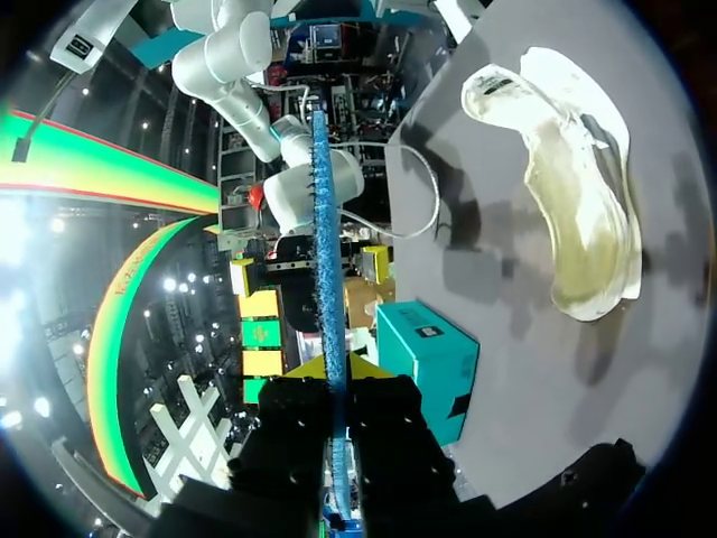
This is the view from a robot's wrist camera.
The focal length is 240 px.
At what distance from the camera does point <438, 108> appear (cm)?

44.0 cm.

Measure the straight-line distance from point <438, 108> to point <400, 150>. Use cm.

32.5 cm.

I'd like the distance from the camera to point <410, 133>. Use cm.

64.4 cm.

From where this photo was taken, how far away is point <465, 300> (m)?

0.465 m.

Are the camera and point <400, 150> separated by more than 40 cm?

Yes.

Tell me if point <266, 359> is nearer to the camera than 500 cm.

No.

